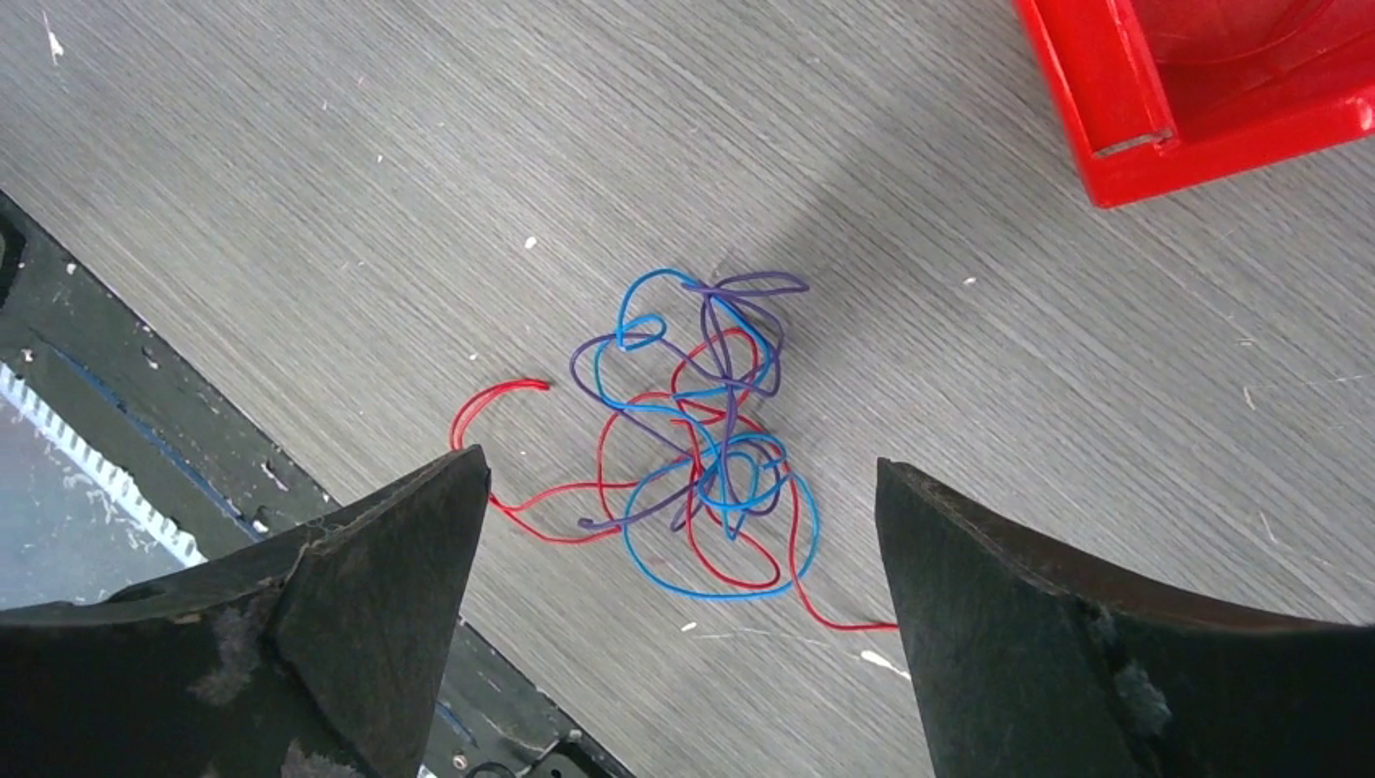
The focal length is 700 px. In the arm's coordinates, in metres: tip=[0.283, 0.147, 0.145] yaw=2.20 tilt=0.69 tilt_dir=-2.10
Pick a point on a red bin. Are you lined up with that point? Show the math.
Red bin: pixel (1205, 88)
Where the gripper would land if it went straight down: (791, 351)
Gap right in the image ≈ 0.123 m
Gap up in the image ≈ 0.090 m
Image right, in the arm's axes = (cos(yaw), sin(yaw)) = (cos(2.20), sin(2.20)) = (-0.589, 0.808)
Image up, in the arm's axes = (-sin(yaw), cos(yaw)) = (-0.808, -0.589)
Move = gap right * image right + gap up * image up = 0.123 * (-0.589, 0.808) + 0.090 * (-0.808, -0.589) = (-0.145, 0.046) m
New position = tip + move = (0.283, 0.147) + (-0.145, 0.046) = (0.138, 0.193) m
Length of the move = sqrt((-0.145)^2 + 0.046^2) = 0.152 m
Lined up (within 0.02 m)? 0.152 >= 0.02, so no
